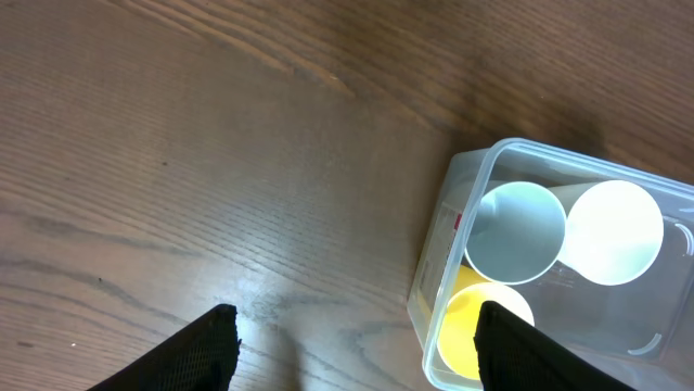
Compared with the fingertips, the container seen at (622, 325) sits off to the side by 12 inches right.
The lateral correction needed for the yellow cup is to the right.
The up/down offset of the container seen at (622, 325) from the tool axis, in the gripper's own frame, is 9 inches down.
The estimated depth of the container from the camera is 15 inches.
